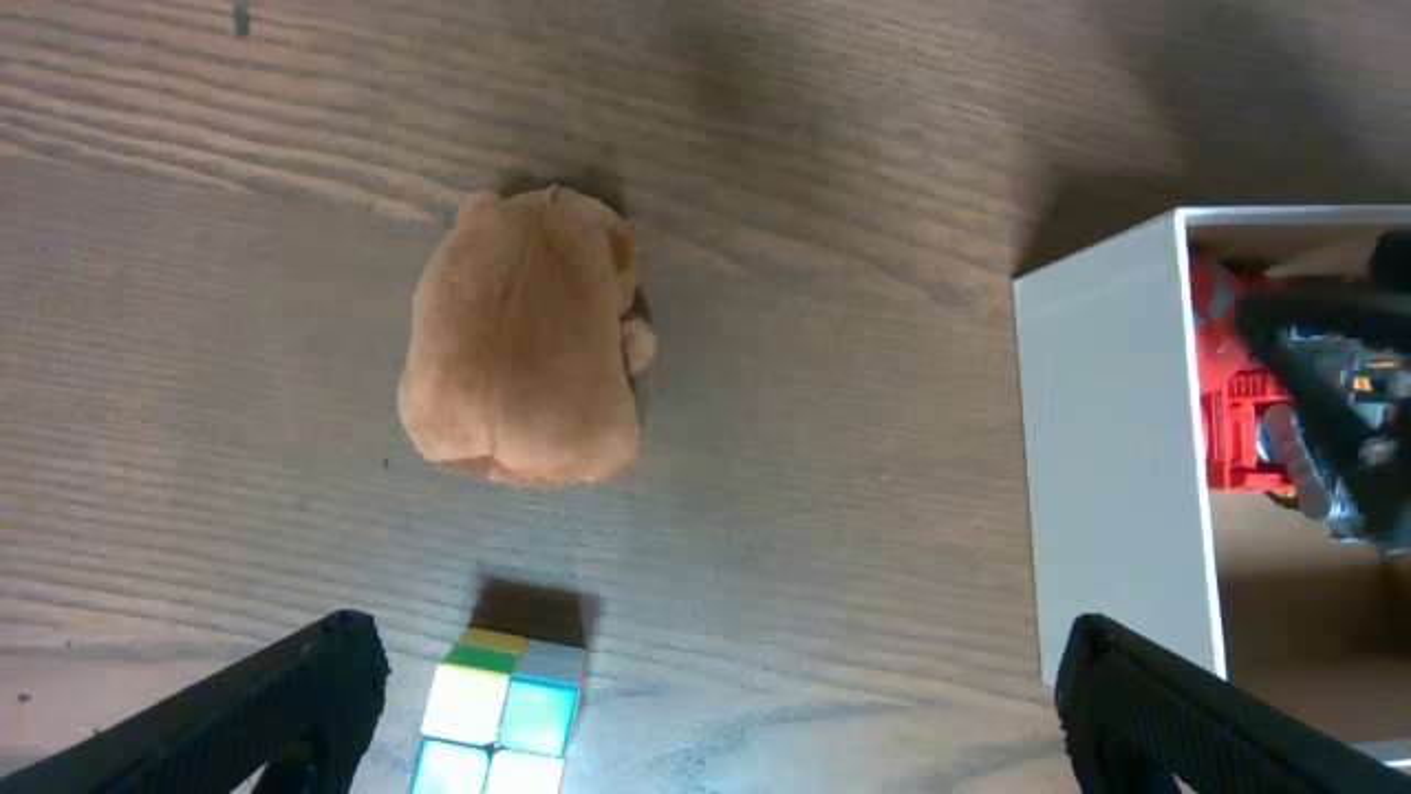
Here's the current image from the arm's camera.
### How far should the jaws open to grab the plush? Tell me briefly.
9.4 cm or so.

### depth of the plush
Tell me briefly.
22.6 cm, roughly.

